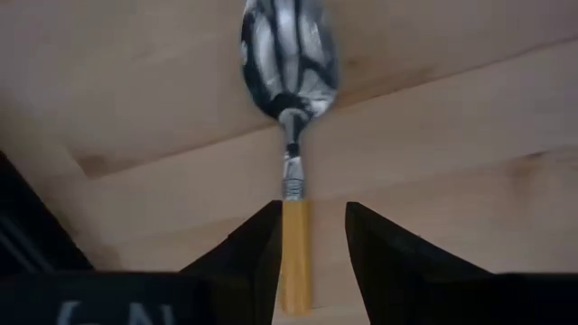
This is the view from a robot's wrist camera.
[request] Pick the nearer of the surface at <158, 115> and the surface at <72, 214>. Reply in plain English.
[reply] The surface at <158, 115> is in front.
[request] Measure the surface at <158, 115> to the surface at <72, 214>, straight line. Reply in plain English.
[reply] Roughly 98 mm in a straight line.
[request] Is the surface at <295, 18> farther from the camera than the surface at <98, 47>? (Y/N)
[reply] N
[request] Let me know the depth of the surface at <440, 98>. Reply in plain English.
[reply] Estimated at 134 mm.
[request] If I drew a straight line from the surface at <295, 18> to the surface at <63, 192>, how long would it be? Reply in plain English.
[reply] roughly 172 mm
